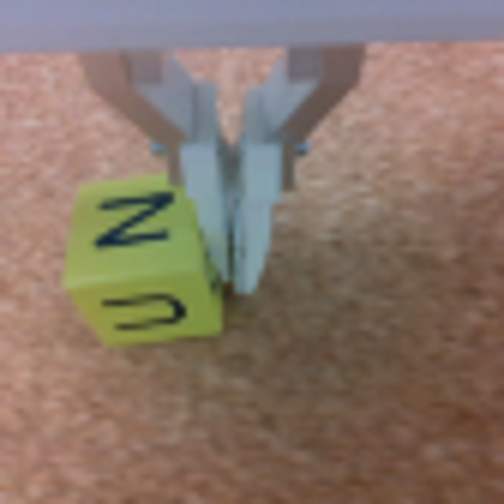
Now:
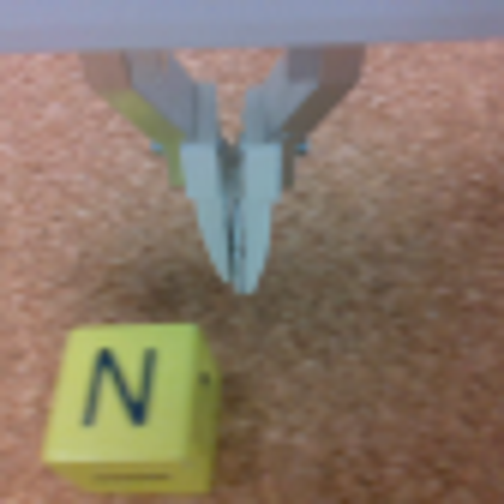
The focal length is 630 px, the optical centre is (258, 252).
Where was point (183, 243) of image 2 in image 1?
out of view
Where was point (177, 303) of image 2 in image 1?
out of view
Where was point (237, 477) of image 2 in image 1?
out of view
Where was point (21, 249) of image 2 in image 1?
out of view
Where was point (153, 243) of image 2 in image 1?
out of view
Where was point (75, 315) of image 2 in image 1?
out of view
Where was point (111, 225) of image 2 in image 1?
out of view
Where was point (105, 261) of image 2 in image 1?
out of view
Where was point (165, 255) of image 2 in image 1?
out of view
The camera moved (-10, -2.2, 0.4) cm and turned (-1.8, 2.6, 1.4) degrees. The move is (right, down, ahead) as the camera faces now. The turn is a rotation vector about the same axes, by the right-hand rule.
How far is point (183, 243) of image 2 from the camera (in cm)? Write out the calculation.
In image 1: out of view, so can't triangulate
Depth by eye ≈ 21.3 cm
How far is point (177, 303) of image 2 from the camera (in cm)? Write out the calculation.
In image 1: out of view, so can't triangulate
Depth by eye ≈ 20.1 cm
